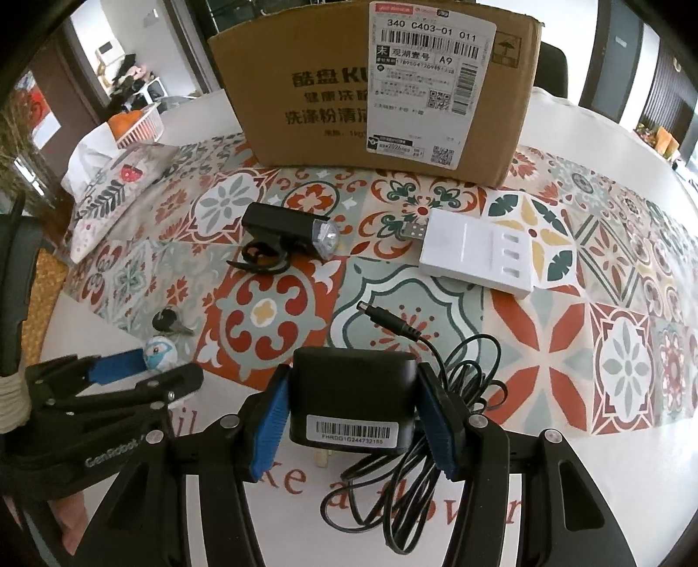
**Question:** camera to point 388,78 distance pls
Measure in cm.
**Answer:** approximately 13.3 centimeters

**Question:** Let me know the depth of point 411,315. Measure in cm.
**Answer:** approximately 16.0 centimeters

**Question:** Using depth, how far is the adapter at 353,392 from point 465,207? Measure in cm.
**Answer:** approximately 16.7 centimeters

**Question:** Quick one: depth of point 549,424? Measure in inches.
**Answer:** approximately 4.7 inches

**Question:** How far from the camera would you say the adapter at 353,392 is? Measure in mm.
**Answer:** approximately 101 millimeters

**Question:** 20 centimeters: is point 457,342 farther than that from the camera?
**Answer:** no

